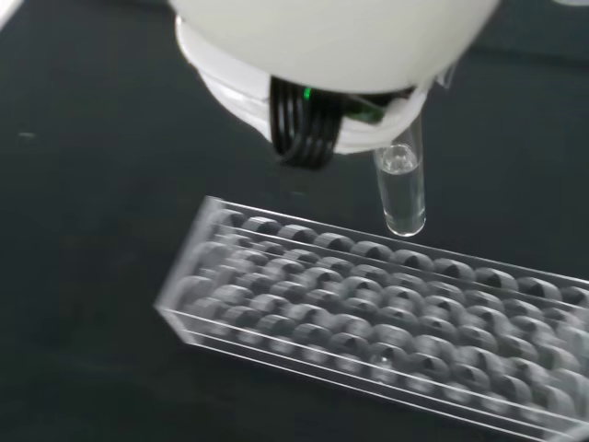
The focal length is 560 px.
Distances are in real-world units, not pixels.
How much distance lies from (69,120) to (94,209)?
0.101 meters

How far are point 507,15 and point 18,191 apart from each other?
455 mm

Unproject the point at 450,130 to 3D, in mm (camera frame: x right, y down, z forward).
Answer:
(126, -75, 463)

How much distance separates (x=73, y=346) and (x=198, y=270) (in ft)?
0.382

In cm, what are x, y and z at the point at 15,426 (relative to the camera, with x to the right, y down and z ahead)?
(-18.6, 13.5, 37.3)

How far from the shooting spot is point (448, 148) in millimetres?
454

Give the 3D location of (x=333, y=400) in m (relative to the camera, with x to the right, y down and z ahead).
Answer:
(0.024, 0.116, 0.366)

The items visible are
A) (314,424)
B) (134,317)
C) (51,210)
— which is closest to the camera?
(314,424)

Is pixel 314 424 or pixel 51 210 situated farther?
pixel 51 210

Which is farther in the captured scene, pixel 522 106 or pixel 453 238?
pixel 522 106

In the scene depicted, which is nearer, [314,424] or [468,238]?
[314,424]

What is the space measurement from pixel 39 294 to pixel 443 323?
292 millimetres

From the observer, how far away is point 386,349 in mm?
376

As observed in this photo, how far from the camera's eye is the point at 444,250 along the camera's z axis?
41.0 centimetres

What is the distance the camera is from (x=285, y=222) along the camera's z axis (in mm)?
430

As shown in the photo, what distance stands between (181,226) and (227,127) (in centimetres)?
10.0

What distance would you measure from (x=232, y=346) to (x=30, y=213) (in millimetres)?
205

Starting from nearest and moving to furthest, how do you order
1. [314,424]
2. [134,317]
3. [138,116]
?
[314,424] < [134,317] < [138,116]

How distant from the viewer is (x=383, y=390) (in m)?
0.365

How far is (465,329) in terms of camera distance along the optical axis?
0.379 m

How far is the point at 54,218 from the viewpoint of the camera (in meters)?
0.451

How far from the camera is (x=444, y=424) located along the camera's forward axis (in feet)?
1.161

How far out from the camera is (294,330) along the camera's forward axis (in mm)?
386
